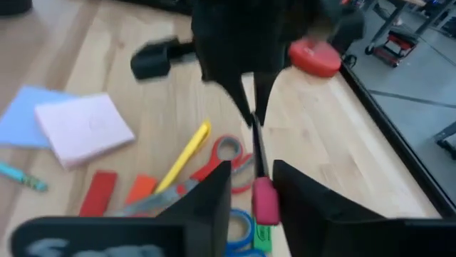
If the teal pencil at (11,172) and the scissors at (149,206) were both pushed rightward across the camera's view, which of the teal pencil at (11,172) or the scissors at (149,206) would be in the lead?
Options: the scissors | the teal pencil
the scissors
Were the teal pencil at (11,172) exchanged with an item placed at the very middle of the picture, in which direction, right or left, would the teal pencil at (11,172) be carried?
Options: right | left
right
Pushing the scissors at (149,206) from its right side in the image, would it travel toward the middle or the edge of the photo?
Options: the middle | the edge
the edge
